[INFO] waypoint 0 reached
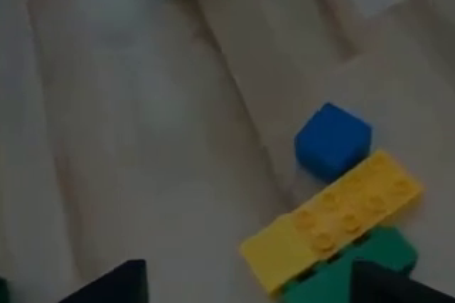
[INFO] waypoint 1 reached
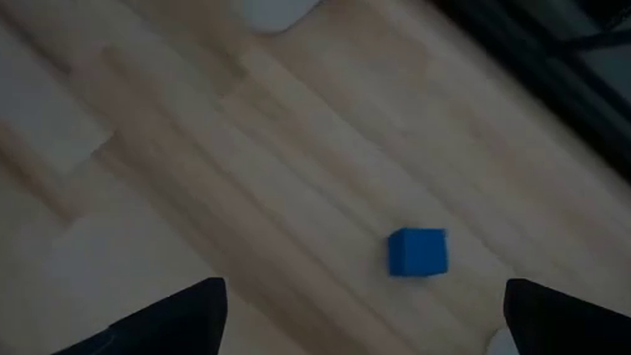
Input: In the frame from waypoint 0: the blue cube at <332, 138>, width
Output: 3 centimetres
